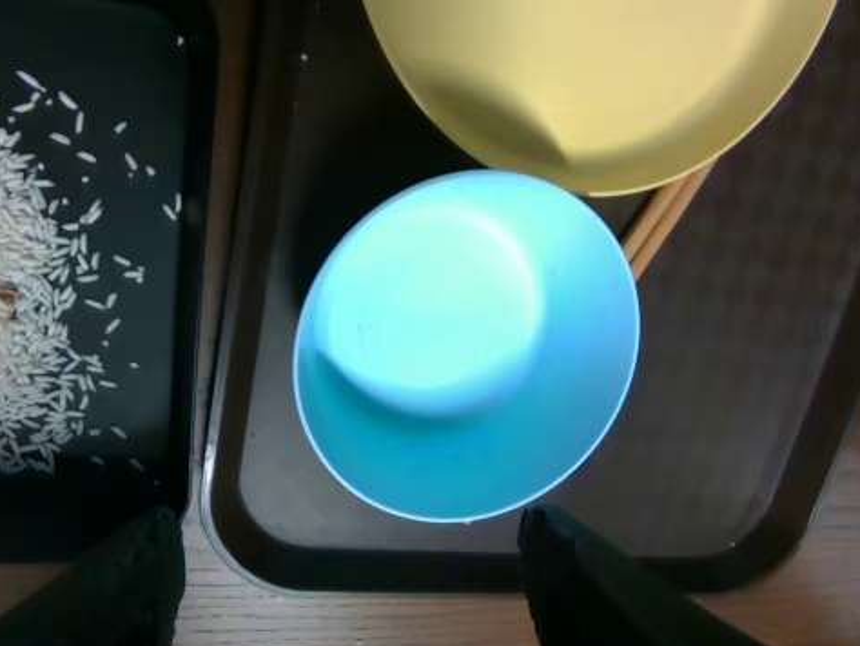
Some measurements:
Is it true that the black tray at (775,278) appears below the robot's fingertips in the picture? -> no
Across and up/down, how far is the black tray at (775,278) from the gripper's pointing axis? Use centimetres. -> right 19.6, down 2.5
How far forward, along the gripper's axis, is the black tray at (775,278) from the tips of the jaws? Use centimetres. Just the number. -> 17.9
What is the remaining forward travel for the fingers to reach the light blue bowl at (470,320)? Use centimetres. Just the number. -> 14.4
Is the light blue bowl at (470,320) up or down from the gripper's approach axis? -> down
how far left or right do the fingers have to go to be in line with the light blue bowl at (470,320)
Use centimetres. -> right 5.0
